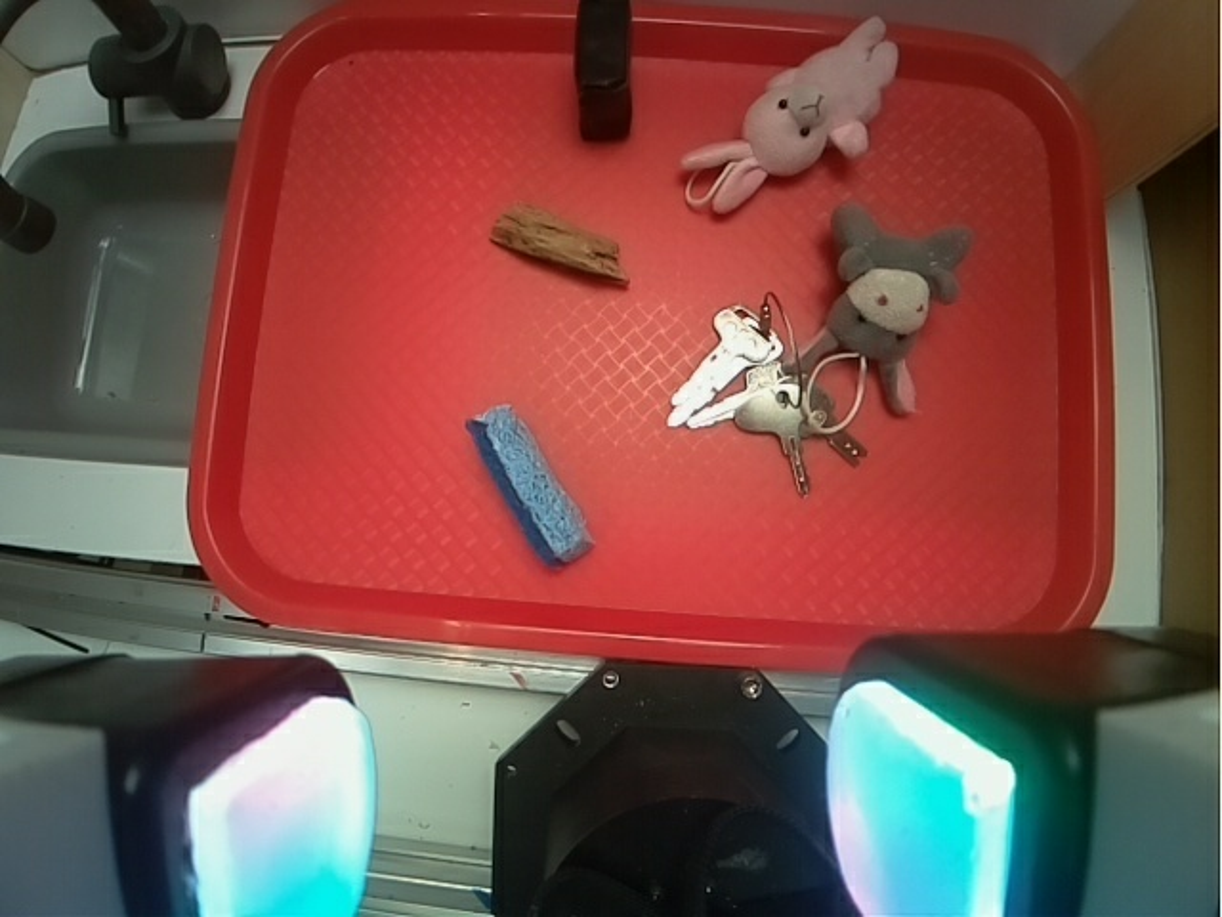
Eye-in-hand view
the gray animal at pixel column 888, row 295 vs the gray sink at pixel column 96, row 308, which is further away The gray sink.
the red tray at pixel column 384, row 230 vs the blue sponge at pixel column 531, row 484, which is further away The red tray.
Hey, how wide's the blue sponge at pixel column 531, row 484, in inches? 0.9 inches.
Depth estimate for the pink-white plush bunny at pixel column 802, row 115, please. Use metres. 0.263 metres.
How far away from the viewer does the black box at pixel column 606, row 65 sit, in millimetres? 263 millimetres.
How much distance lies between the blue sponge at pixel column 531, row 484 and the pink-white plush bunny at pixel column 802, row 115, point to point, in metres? 0.196 metres.
